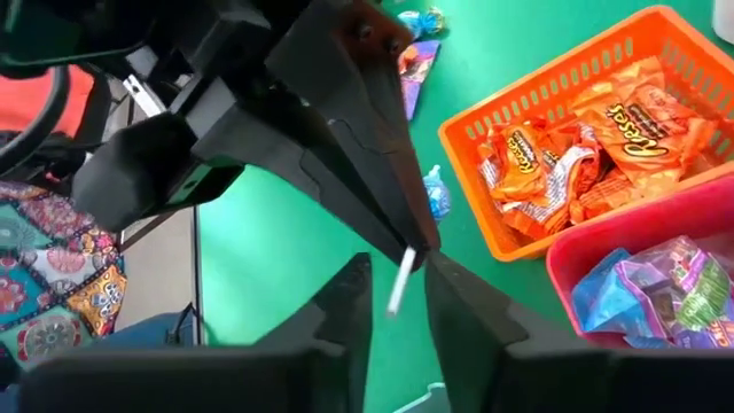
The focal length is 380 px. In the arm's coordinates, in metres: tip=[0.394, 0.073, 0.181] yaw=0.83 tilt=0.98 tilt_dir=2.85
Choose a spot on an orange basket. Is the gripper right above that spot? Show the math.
Orange basket: pixel (654, 33)
Where the gripper would land: (410, 274)
Error right in the picture ≈ 0.115 m
Error up in the picture ≈ 0.165 m
Picture right, in the arm's axes = (cos(yaw), sin(yaw)) = (cos(0.83), sin(0.83)) = (0.675, 0.738)
Picture up, in the arm's axes = (-sin(yaw), cos(yaw)) = (-0.738, 0.675)
Move = error right × picture right + error up × picture up = 0.115 × (0.675, 0.738) + 0.165 × (-0.738, 0.675) = (-0.044, 0.196) m
Target = tip + move = (0.394, 0.073) + (-0.044, 0.196) = (0.350, 0.269) m
Length of the move = √((-0.044)² + 0.196²) = 0.201 m
Lined up (within 0.02 m)? 0.201 ≥ 0.02, so no
